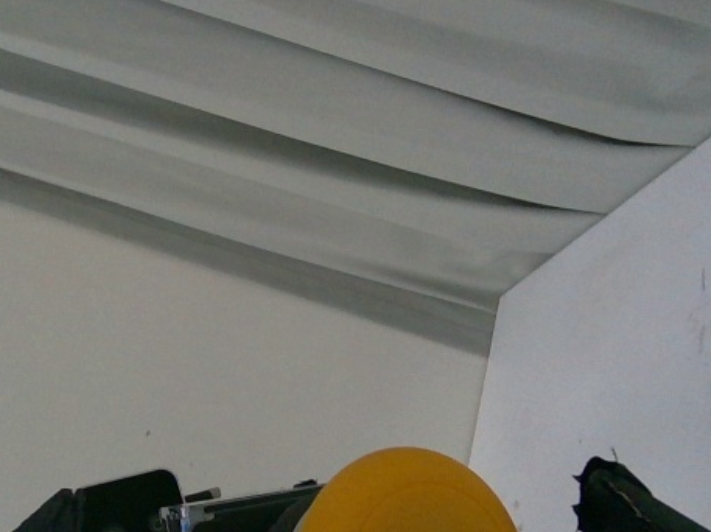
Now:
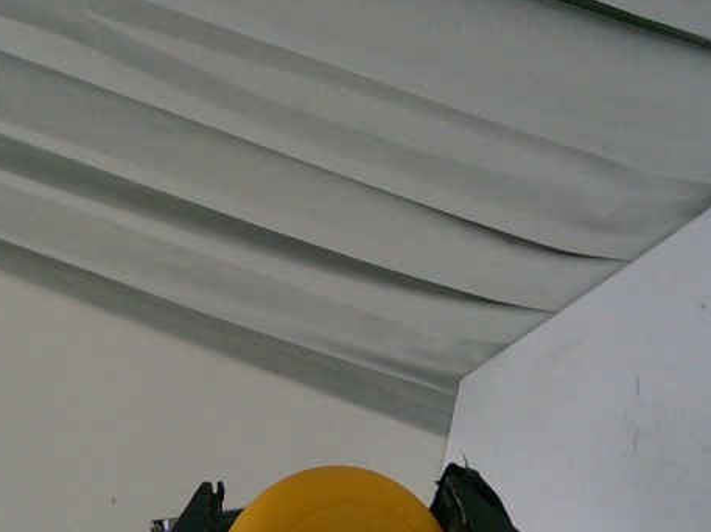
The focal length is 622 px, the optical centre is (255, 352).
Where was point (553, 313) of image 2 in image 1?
[603, 214]
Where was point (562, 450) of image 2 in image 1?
[615, 358]
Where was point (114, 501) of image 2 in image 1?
[147, 435]
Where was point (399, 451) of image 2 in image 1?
[436, 373]
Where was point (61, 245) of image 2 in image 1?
[75, 173]
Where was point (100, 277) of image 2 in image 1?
[118, 207]
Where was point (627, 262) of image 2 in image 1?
[692, 148]
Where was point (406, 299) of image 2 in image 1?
[442, 208]
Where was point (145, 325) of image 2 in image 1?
[168, 255]
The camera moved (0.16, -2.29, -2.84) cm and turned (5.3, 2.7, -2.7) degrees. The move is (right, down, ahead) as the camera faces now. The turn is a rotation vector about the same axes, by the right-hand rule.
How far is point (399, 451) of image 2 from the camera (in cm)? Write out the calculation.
In image 1: (436, 373)
Lens distortion: small
Corrected for the turn = (436, 373) rotated by (-5.3, -2.7, 2.7) degrees = (403, 438)
Shift in y = 438 - 451 = -13 px
Pixels from centre = 438 - 352 = 86 px
Depth = (focal length * move down - pixels from centre * move ahead) / shift = (622 * (-2.29) - 86 * (-2.84)) / (-13) = (-1424.38 - (-244.24)) / (-13) = -1180.14 / (-13) = 90.8 cm
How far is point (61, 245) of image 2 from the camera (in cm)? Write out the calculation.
In image 1: (75, 173)
Lens distortion: small
Corrected for the turn = (75, 173) rotated by (-5.3, -2.7, 2.7) degrees = (55, 223)
Shift in y = 223 - 245 = -22 px
Pixels from centre = 223 - 352 = -129 px
Depth = (focal length * move down - pixels from centre * move ahead) / shift = (622 * (-2.29) - (-129) * (-2.84)) / (-22) = (-1424.38 - 366.36) / (-22) = -1790.74 / (-22) = 81.4 cm
